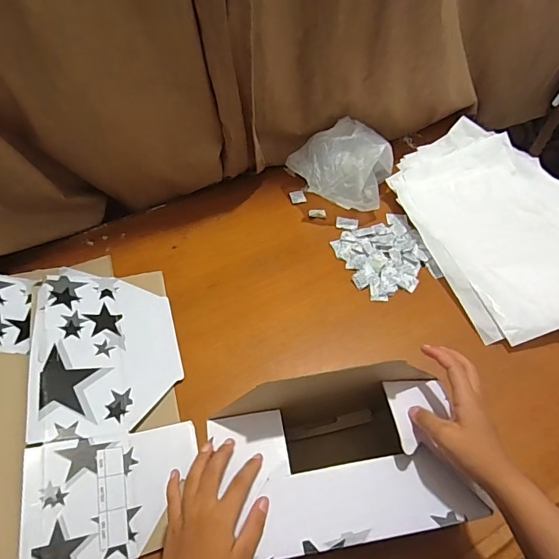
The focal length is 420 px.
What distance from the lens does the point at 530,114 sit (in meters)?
1.073

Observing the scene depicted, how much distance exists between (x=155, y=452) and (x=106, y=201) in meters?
0.497

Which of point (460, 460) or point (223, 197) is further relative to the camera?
point (223, 197)

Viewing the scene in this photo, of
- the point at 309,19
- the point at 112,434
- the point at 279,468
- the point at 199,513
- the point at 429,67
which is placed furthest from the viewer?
the point at 429,67

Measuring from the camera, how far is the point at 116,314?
678mm

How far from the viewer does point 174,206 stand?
874mm

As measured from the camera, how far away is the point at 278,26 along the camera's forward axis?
0.654m

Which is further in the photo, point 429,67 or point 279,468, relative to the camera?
point 429,67

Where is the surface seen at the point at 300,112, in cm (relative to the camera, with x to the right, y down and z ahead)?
(4.1, -31.7, 80.5)

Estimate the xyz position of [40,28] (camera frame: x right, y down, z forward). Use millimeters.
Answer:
(-289, -303, 513)

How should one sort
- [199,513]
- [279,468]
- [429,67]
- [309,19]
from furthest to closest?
1. [429,67]
2. [309,19]
3. [279,468]
4. [199,513]

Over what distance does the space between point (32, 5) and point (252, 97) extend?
1.012ft

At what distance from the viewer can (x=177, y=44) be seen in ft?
1.993

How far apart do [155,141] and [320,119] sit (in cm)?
32.3

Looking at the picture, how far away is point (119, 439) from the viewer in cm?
55.3

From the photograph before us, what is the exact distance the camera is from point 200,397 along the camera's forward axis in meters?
0.616

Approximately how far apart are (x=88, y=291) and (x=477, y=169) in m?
0.750

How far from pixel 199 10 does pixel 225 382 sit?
52.3cm

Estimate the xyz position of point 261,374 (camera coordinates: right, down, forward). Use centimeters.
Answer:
(-2.7, 14.4, 64.3)

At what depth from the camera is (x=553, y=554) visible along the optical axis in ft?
1.153

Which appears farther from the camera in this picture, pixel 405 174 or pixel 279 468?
pixel 405 174

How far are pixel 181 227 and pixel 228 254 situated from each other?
124 mm

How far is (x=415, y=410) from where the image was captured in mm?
456
